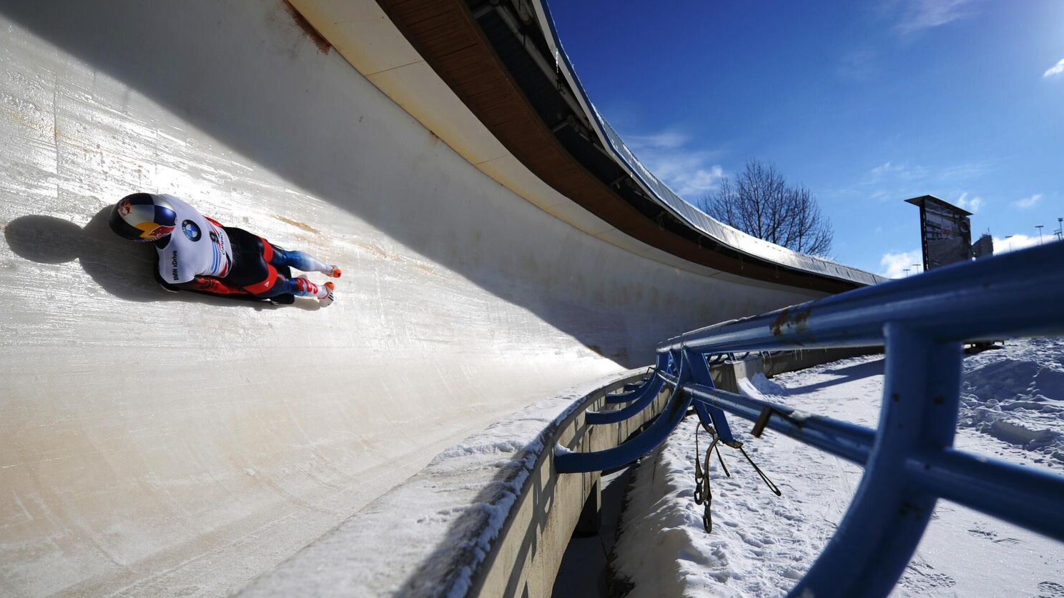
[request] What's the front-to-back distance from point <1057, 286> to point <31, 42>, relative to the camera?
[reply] About 2.37m
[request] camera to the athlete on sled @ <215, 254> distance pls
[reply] About 4.42m
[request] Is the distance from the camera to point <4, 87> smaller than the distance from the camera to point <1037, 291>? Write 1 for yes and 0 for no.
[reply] 0
